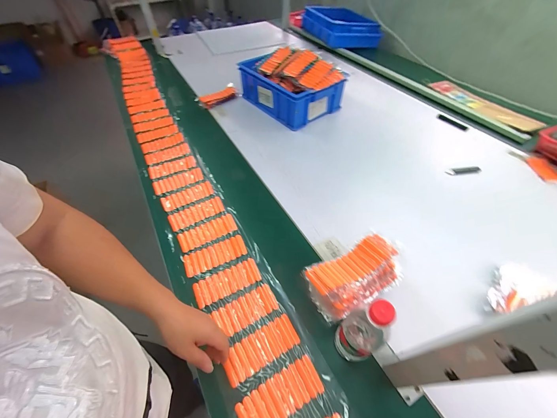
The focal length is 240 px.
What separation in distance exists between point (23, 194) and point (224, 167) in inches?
23.81

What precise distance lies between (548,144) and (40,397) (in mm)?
1323

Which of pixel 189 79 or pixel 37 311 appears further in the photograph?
pixel 189 79

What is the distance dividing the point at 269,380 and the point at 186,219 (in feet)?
1.476

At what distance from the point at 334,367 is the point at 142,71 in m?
1.667

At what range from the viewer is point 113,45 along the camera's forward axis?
153.2 centimetres

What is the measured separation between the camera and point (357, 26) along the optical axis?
149.1 centimetres

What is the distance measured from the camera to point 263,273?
23.03 inches

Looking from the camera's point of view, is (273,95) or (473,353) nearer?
(473,353)

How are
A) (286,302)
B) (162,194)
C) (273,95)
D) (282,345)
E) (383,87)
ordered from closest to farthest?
(282,345), (286,302), (162,194), (273,95), (383,87)

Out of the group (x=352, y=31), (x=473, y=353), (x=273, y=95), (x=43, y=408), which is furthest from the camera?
(x=352, y=31)

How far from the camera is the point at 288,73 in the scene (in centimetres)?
94.9

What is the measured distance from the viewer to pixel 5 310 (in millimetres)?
170

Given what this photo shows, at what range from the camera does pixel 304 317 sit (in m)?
0.521

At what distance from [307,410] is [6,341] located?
433 mm

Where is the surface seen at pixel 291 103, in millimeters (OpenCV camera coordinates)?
(50, -398, 900)

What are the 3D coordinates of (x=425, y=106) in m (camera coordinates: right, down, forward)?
(0.679, -0.473, 1.098)

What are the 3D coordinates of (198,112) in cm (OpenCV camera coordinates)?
(-37.1, -45.0, 110.9)

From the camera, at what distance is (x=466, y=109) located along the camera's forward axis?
3.473ft

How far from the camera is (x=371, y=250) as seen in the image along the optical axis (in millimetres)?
496

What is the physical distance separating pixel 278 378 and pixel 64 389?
348 mm

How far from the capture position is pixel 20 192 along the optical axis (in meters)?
0.259

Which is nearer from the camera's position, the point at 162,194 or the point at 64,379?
the point at 64,379
